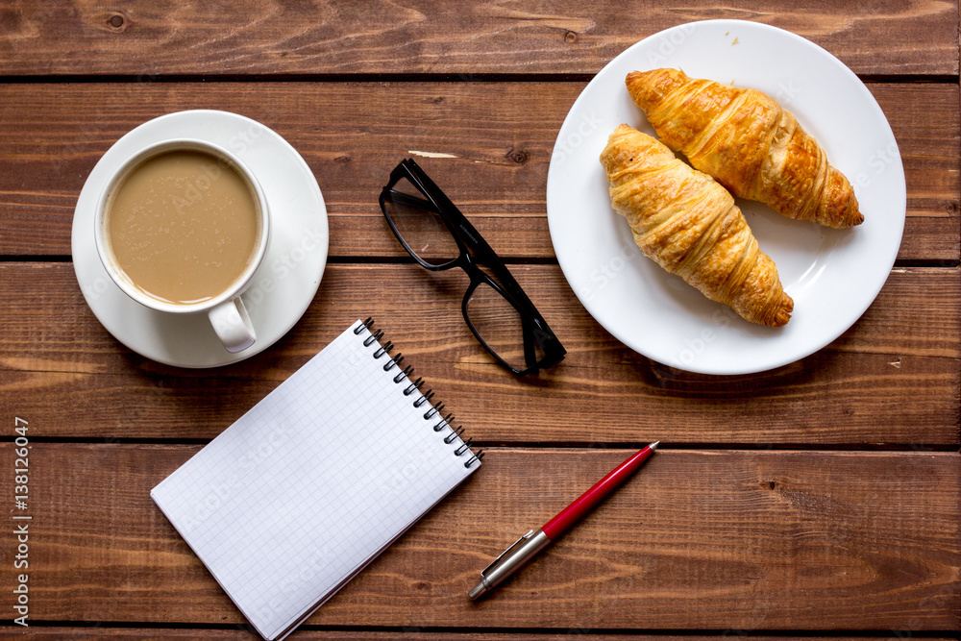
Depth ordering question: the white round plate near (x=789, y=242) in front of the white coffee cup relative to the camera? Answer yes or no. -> no
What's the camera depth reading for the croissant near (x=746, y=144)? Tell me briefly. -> 43.9 cm from the camera.
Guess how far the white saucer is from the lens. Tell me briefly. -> Estimated at 45.4 cm.
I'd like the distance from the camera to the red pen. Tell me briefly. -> 47.2 cm or so.
